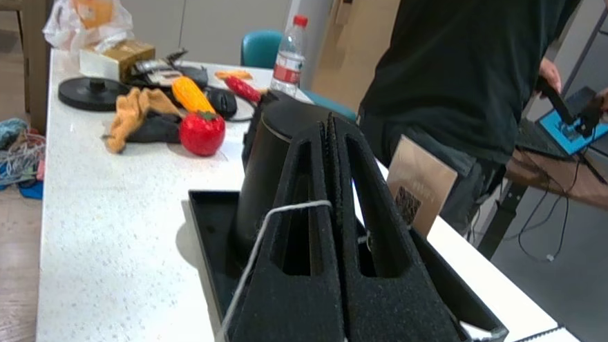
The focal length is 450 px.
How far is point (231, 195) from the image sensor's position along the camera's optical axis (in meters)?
0.655

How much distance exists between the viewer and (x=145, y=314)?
45.5 cm

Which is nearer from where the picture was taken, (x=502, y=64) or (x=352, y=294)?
(x=352, y=294)

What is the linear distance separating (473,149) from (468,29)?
230 mm

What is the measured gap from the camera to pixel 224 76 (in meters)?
1.124

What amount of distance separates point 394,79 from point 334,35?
5.707 feet

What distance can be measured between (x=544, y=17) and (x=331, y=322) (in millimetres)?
904

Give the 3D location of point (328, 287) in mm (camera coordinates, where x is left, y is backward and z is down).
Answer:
(-4, -76, 20)

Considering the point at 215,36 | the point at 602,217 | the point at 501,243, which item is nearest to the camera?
the point at 602,217

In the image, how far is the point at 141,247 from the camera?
0.537 metres

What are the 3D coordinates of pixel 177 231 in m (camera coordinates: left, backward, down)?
(0.165, -0.578, 0.078)

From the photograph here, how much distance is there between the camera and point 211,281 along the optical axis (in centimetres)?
49.8

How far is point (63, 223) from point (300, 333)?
0.565 m

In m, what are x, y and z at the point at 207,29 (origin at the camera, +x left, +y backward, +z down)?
(0.474, -2.142, -0.698)

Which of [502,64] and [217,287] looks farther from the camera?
[502,64]

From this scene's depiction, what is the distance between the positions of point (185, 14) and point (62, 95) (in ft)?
4.583

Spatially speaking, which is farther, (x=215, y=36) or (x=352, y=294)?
(x=215, y=36)

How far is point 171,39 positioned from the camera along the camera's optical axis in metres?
2.095

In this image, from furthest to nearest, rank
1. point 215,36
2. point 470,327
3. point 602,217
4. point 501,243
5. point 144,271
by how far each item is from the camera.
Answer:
point 215,36 → point 501,243 → point 602,217 → point 144,271 → point 470,327

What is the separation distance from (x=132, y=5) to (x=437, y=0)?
5.100ft

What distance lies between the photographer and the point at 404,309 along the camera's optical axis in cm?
7.3

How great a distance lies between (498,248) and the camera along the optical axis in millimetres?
1592

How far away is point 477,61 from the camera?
2.719 feet
